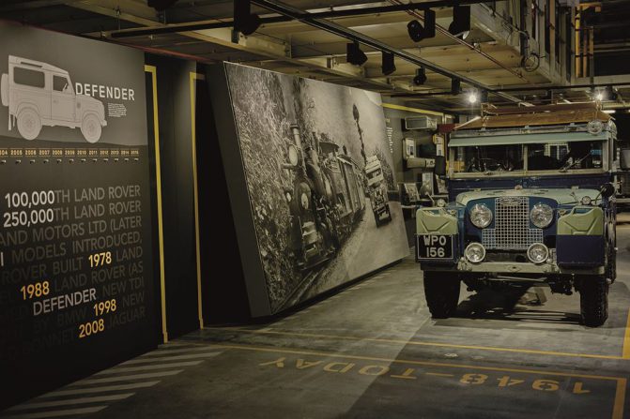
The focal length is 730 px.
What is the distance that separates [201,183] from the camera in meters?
8.64

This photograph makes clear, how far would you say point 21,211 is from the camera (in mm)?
5984

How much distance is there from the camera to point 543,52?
15664 millimetres

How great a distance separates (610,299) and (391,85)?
8.31 m

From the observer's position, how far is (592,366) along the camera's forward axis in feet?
21.9

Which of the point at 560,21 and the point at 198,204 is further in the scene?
the point at 560,21

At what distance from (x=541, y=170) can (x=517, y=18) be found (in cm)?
494

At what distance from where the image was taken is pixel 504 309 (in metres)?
9.32

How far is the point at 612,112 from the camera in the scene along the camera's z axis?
26.0 metres

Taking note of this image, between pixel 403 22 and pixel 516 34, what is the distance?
2921mm

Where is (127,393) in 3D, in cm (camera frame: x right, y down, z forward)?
(-161, 158, 625)

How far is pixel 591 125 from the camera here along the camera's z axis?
30.0 ft

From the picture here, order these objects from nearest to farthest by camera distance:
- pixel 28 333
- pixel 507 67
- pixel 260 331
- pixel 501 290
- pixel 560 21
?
pixel 28 333 < pixel 260 331 < pixel 501 290 < pixel 507 67 < pixel 560 21

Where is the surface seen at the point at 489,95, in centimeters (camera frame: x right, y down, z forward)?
(465, -305, 1941)

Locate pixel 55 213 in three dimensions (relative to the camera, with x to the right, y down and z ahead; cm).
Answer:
(-225, 3, 632)

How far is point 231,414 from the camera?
5.61 meters

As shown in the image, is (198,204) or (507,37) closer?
(198,204)

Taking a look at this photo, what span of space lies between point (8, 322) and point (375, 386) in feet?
10.1

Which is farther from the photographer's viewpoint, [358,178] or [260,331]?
[358,178]

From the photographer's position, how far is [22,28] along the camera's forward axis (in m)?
6.04

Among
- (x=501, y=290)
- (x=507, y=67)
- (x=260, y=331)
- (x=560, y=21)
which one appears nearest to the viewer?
(x=260, y=331)

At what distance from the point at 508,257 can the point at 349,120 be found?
477cm

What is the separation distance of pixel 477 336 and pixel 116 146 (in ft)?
14.0
